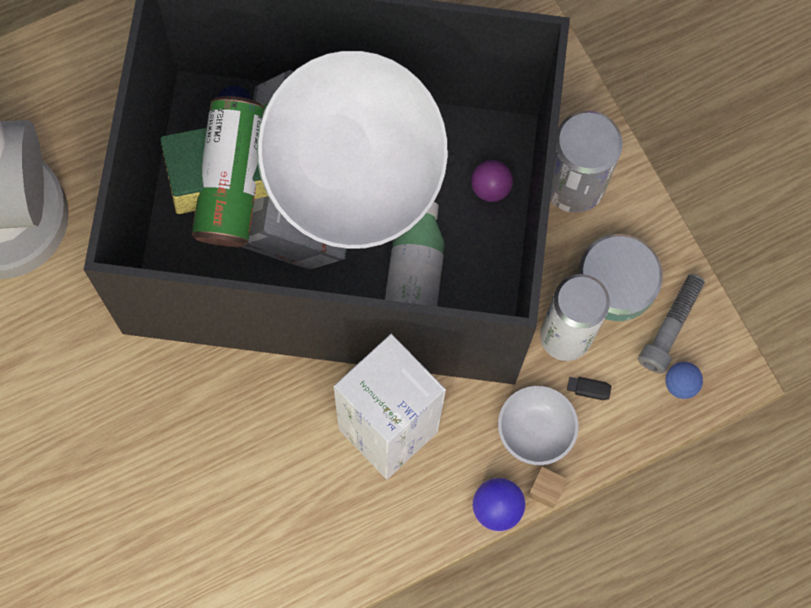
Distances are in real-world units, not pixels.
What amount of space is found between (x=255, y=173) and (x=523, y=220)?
31.1 centimetres

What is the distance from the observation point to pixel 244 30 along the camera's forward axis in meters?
1.547

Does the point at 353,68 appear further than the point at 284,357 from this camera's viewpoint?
No

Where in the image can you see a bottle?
(417, 263)

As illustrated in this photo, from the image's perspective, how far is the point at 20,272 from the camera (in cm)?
158.6

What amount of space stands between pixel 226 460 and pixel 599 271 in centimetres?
41.7

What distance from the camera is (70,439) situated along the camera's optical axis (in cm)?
155.3

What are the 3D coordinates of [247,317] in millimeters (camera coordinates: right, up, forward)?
(-147, -12, 1456)

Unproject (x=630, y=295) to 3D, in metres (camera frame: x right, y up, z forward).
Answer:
(0.226, 0.009, 1.568)

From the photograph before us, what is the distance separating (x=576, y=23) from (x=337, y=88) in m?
1.212

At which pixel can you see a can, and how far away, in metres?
(584,160), 1.514 metres

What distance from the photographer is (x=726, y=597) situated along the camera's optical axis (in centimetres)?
234.0

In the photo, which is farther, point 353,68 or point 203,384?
point 203,384

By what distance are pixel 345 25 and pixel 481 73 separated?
0.153 m

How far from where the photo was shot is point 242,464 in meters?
1.549

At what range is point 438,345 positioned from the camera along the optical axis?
1467 millimetres

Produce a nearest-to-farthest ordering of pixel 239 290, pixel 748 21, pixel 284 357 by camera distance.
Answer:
pixel 239 290, pixel 284 357, pixel 748 21

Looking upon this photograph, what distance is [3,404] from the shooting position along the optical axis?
1.562m

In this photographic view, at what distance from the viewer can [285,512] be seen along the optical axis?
1.537 meters
